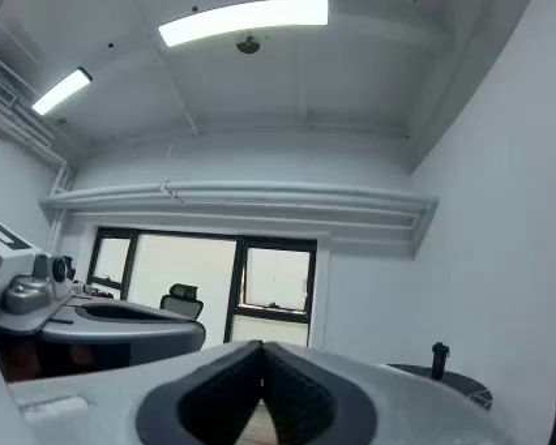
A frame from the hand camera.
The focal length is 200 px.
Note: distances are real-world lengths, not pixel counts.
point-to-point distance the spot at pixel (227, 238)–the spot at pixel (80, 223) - 292 centimeters
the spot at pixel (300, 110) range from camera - 243 centimeters
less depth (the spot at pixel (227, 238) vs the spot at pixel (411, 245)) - The spot at pixel (411, 245)
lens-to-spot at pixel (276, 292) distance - 229 centimeters
